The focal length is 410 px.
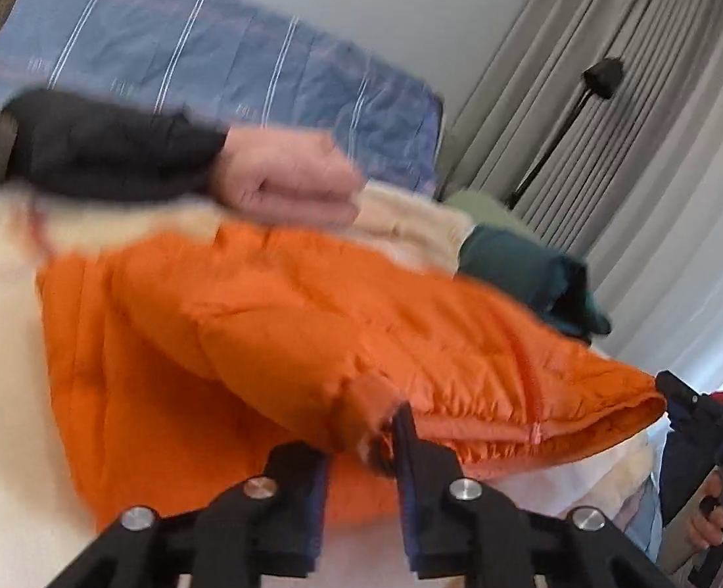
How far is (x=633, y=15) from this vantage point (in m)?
1.040

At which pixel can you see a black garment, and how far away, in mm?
[112,148], 343 mm

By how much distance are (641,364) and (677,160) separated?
712mm

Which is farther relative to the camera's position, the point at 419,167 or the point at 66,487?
the point at 419,167

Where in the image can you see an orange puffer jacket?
(244,326)

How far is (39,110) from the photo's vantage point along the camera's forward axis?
1.005 feet

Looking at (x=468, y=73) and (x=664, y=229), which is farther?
(x=468, y=73)

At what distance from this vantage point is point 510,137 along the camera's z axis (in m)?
1.561

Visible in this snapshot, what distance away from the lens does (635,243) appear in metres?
1.150

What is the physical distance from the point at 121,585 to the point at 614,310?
1.460 meters

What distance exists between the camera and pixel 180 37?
2.884 feet

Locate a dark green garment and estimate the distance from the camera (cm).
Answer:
(526, 280), 64.0 cm

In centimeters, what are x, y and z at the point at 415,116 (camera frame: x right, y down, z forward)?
(19.7, -65.7, 139.0)

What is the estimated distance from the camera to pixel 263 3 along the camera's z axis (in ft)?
3.449

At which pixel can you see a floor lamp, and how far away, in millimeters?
[579,109], 1299 millimeters

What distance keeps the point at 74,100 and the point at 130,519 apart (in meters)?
0.465

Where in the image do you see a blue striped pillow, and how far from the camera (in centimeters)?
(204, 43), 92.3 centimeters

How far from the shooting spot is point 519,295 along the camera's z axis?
2.103 feet

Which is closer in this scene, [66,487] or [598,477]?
[66,487]

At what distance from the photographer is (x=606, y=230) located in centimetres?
123.1

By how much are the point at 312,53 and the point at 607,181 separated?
43.08 inches

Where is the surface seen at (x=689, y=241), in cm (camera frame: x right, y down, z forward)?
(107.8, -18.6, 100.5)
